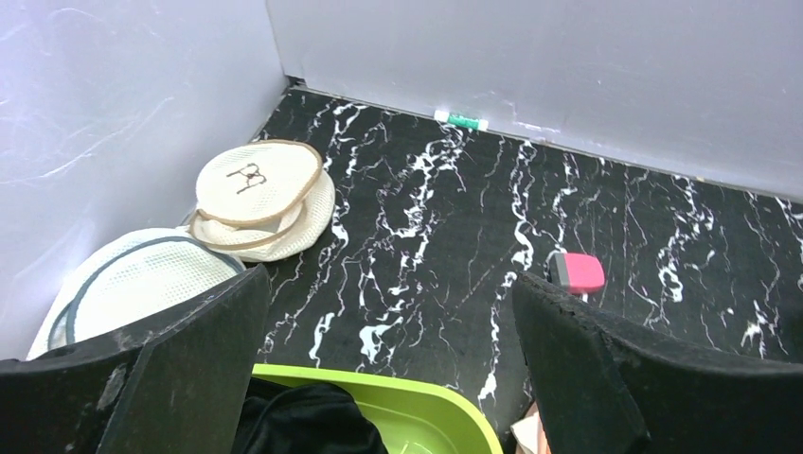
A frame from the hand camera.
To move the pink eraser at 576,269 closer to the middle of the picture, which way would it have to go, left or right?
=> Left.
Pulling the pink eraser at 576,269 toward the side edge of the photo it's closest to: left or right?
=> Right.
